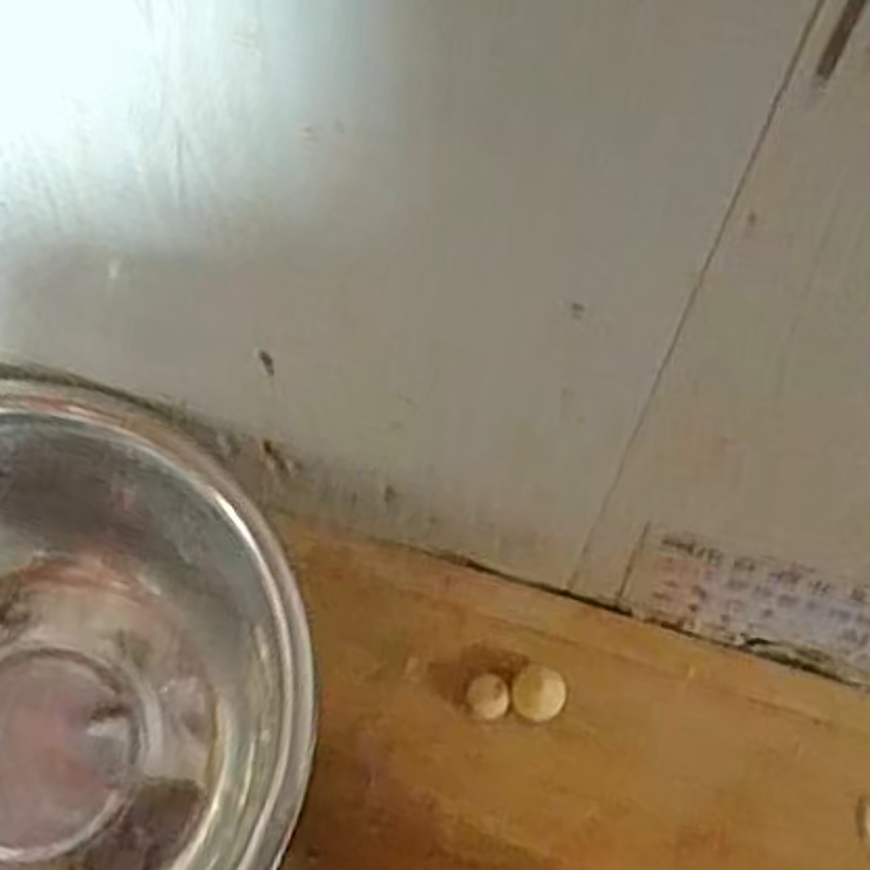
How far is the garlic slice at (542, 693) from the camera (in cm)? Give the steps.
Endpoints: (538, 664), (538, 723)
Real size ~ 2.4 cm
Size in the image = 723 - 664 = 59 px
Focal length ~ 1180 px
Depth = focal length * real size / size in the image = 1180 * 2.4 / 59 = 48.0 cm
